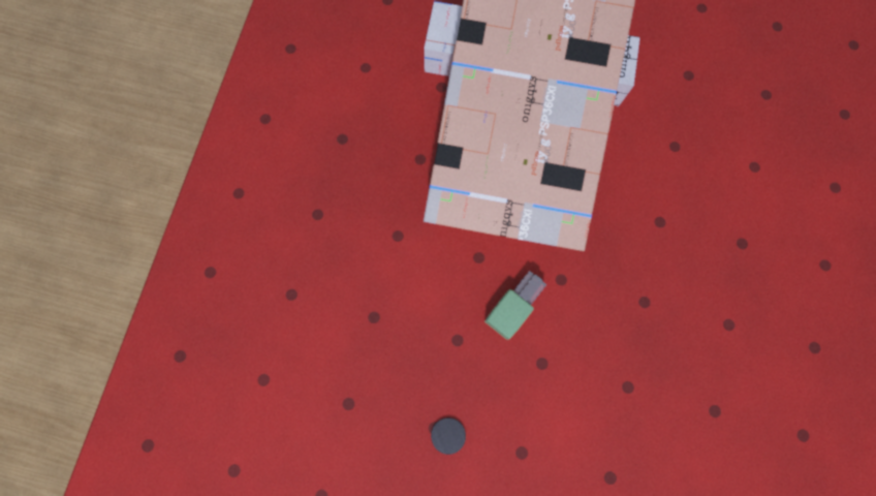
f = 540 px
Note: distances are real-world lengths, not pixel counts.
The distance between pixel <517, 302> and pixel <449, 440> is 8.1 centimeters.
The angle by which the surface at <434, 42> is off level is 0°.
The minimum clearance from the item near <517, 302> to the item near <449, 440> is 5.0 centimeters.
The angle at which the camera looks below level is 79°.
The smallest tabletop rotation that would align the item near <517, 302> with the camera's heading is 36°.
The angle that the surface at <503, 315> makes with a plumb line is 89°.
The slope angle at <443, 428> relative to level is 0°.
